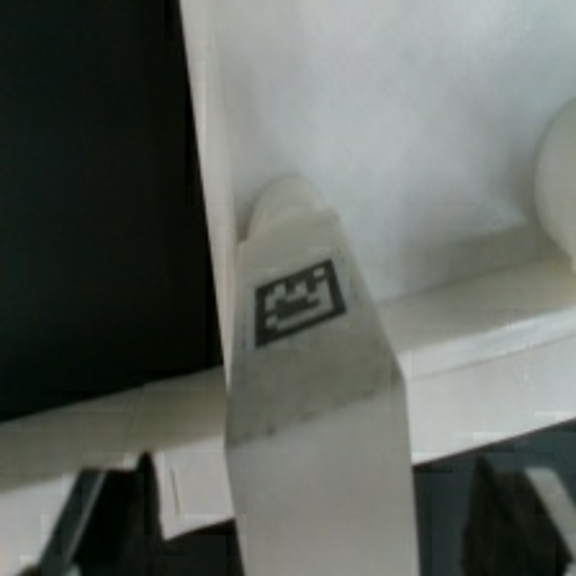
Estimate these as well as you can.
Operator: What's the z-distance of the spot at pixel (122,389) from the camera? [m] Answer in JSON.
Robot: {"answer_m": 0.165}
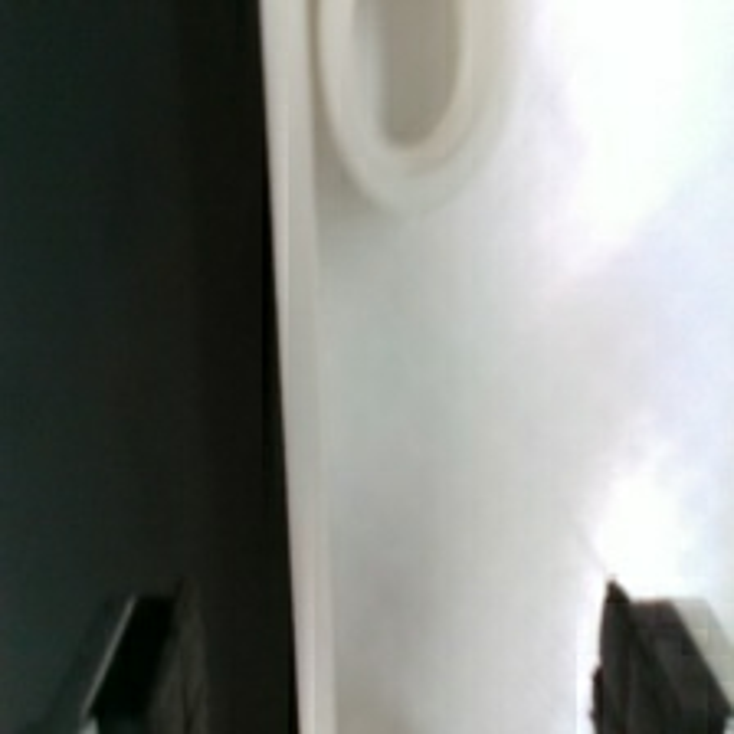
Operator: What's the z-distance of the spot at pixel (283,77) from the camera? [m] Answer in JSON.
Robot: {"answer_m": 0.110}
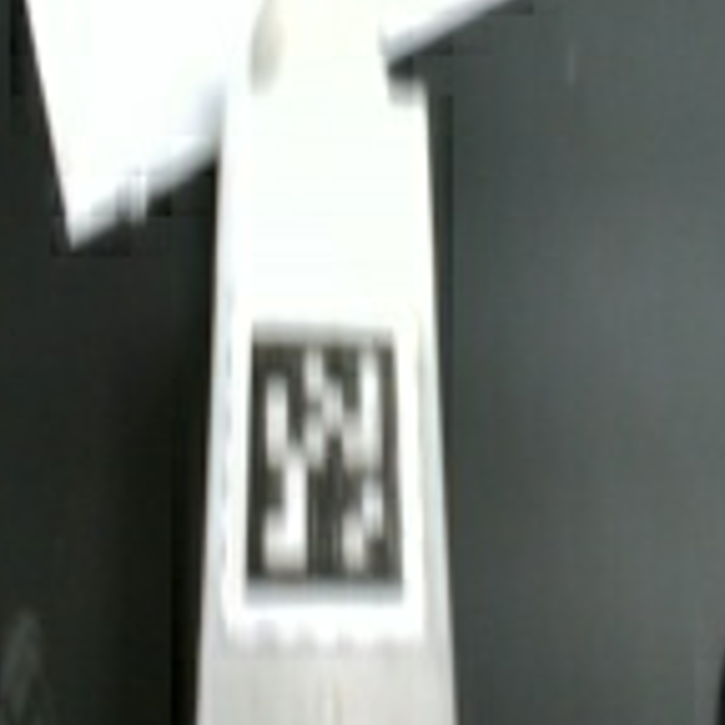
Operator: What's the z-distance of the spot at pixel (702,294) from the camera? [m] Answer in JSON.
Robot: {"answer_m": 0.147}
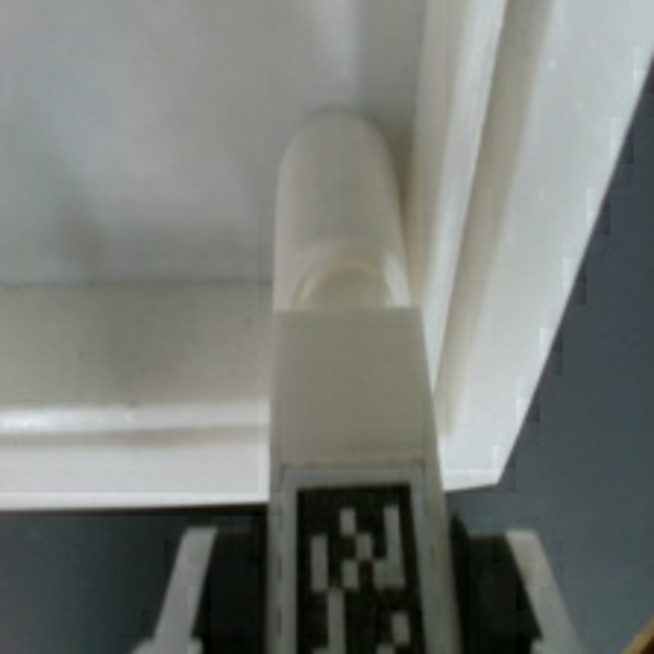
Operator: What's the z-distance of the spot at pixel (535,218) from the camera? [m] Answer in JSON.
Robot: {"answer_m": 0.097}
